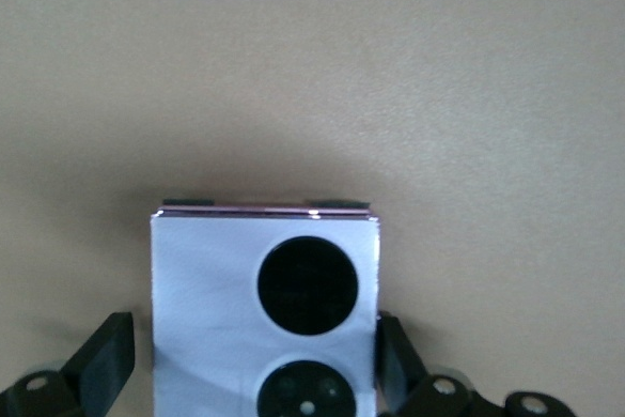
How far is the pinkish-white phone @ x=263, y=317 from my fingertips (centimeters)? 3.5
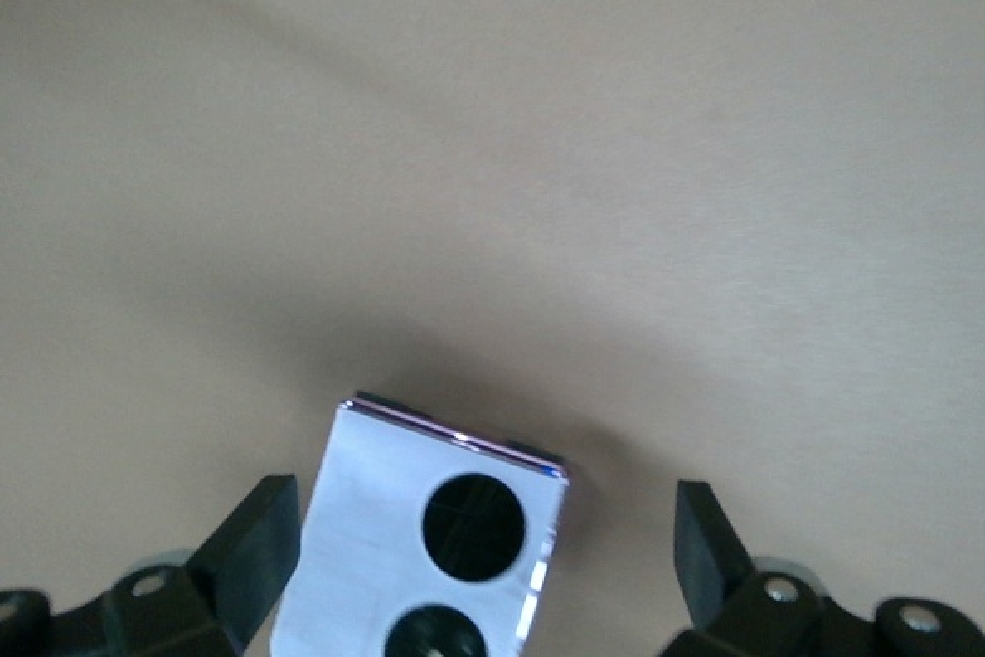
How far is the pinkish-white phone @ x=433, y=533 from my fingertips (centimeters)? 3.1
